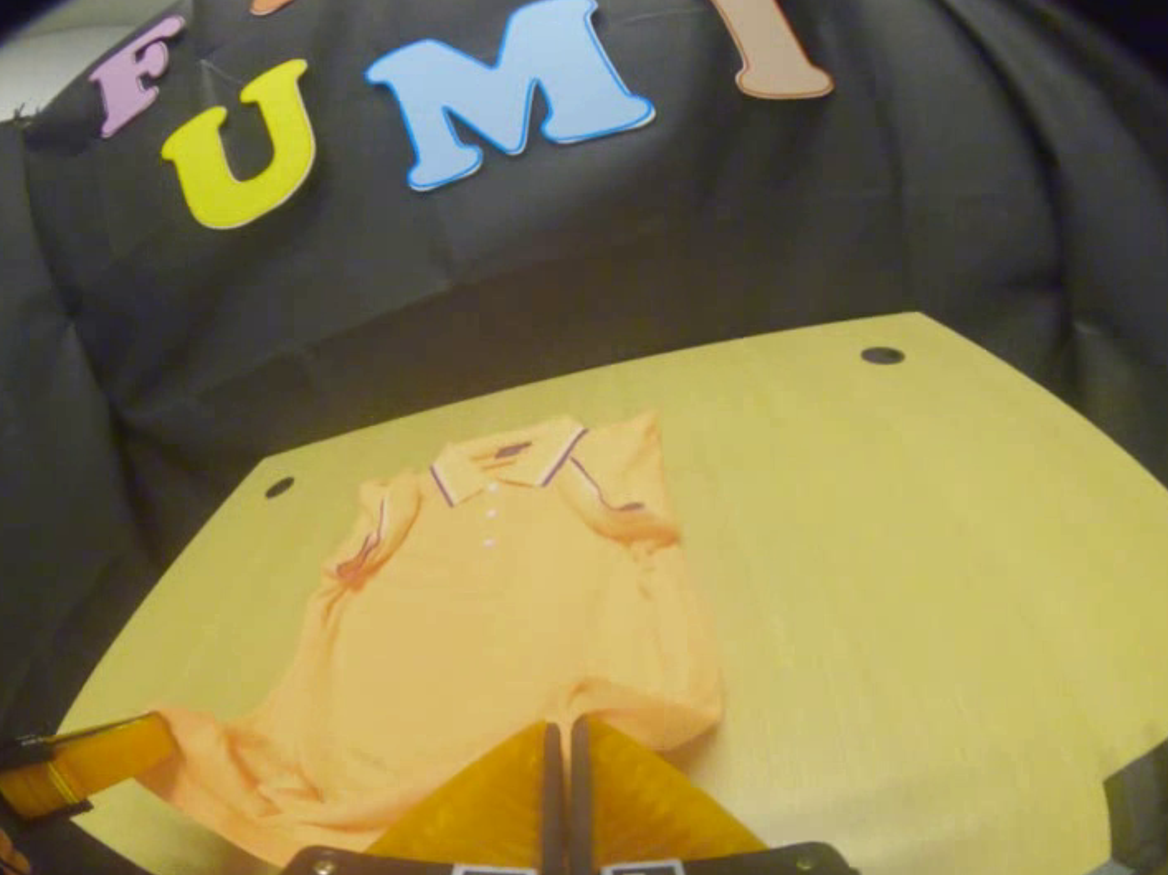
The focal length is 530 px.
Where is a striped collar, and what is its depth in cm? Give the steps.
Pixel: (517, 456)
Endpoints: (434, 481), (578, 444)
Size in the image = √((578 − 434)² + (481 − 444)²) = 149 px
Real size ≈ 15.8 cm
Depth = focal length × real size / size in the image = 530 × 15.8 / 149 = 56.2 cm
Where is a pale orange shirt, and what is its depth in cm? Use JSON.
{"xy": [503, 618], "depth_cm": 35.8}
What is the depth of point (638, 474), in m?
0.437
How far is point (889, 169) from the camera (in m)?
0.464
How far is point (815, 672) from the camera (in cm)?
25.0
